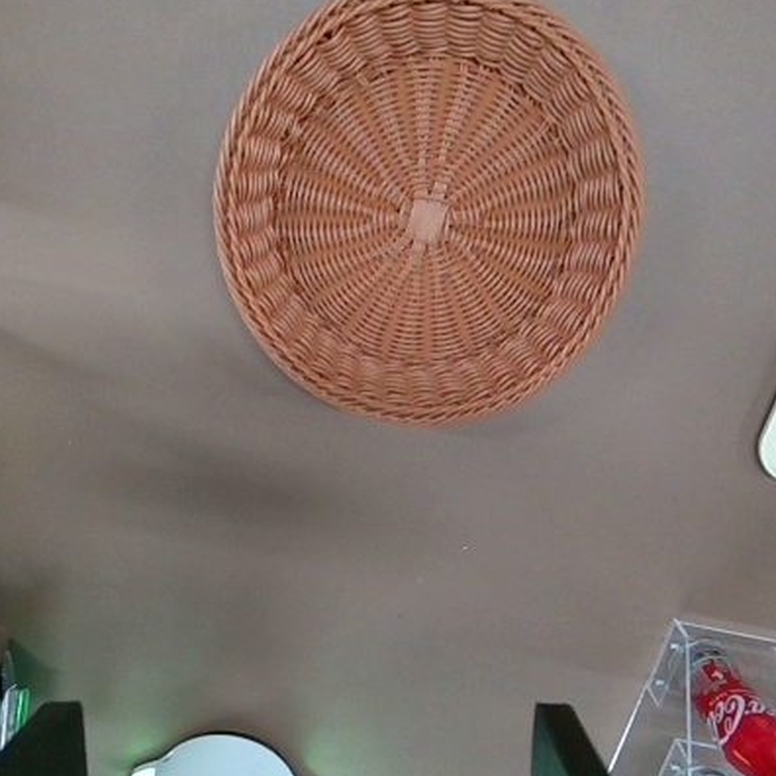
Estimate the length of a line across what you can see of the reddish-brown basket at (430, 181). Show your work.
Real size ≈ 29.3 cm
Opposite edges: (214, 207), (639, 207)
Size in the image = 639 - 214 = 425 px
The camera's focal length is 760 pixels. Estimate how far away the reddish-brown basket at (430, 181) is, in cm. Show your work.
Depth = focal length * real size / size in the image = 760 * 29.3 / 425 = 52.4 cm
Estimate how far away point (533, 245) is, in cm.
57.3
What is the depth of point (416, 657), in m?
0.71
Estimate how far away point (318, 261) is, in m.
0.58
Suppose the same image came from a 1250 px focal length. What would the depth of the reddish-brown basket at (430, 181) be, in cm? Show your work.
Depth = focal length * real size / size in the image = 1250 * 29.3 / 425 = 86.2 cm
